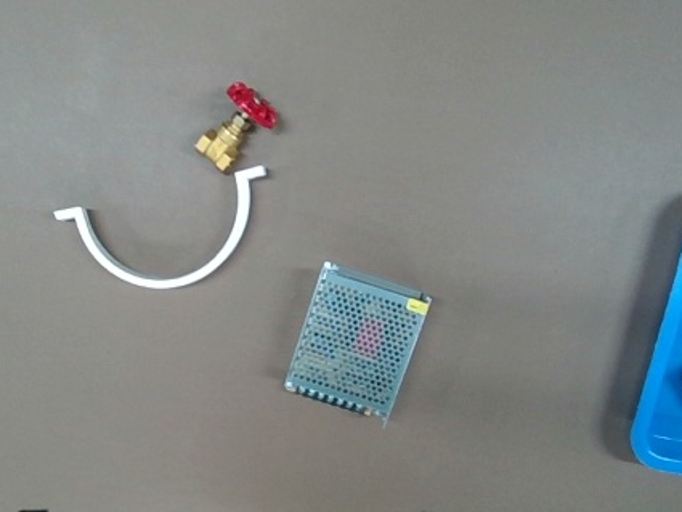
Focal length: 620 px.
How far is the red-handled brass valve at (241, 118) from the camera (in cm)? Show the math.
Real span ≈ 7.0 cm
Edge pixels: (207, 157), (260, 97)
Span in pixels = √((260 - 207)² + (157 - 97)²) = 80 px
Distance from the camera = focal length × real span / span in pixels = 620 × 7.0 / 80 = 54.2 cm
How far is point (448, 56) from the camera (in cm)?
55.7
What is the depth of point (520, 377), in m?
0.605
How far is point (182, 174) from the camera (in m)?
0.584
